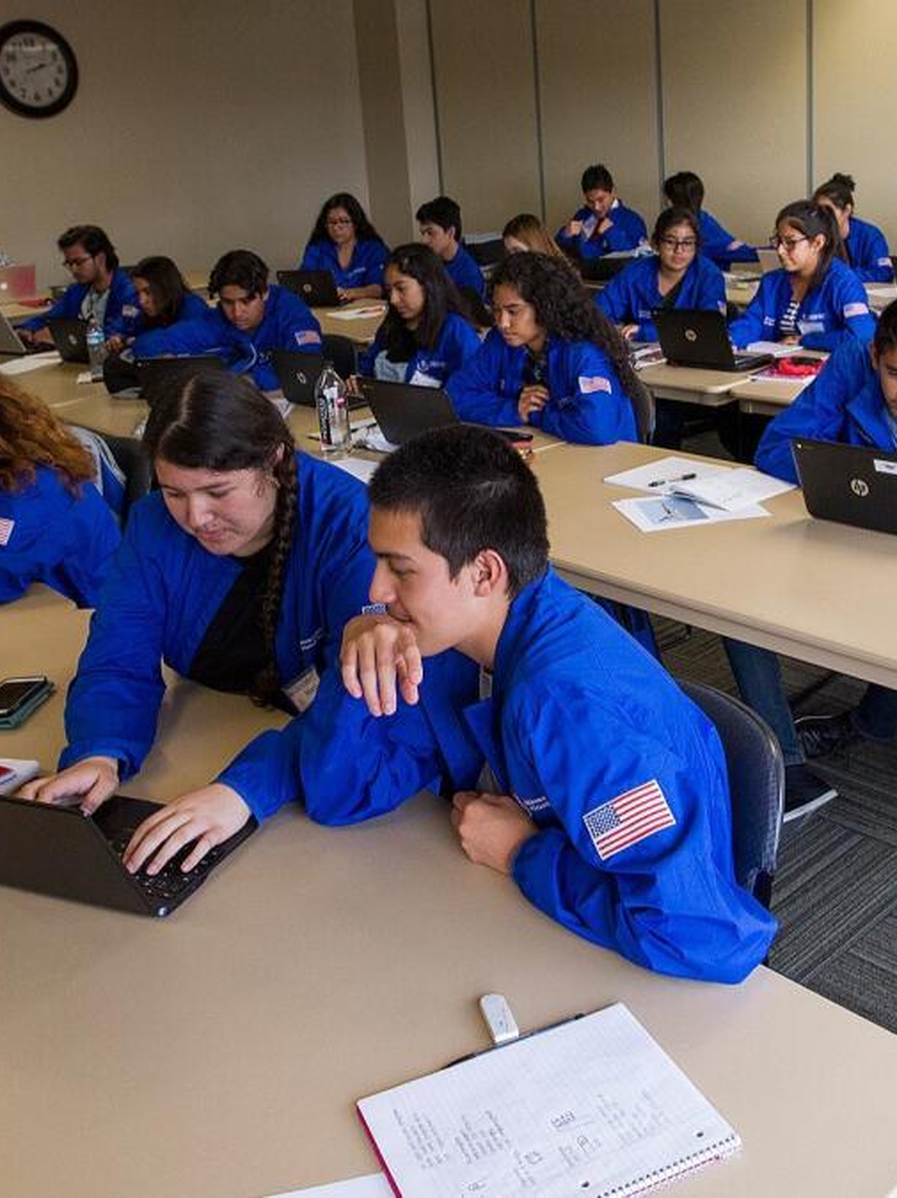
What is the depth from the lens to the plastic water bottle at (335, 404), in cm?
387.9
